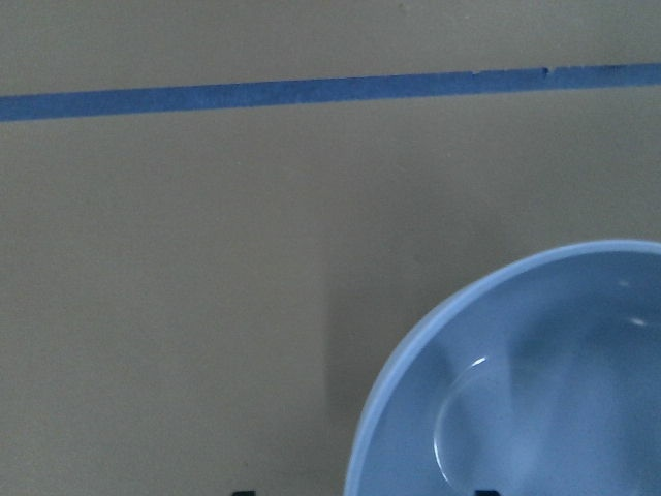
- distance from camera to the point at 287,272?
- ~0.193 meters
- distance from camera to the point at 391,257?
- ~0.196 meters
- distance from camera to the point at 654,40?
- ~0.206 meters
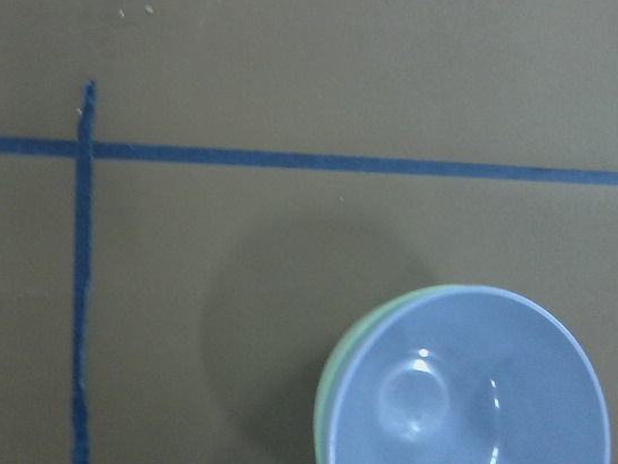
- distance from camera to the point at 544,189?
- ~0.364 meters
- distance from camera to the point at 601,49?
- ~0.380 meters
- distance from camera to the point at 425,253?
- ~0.343 meters
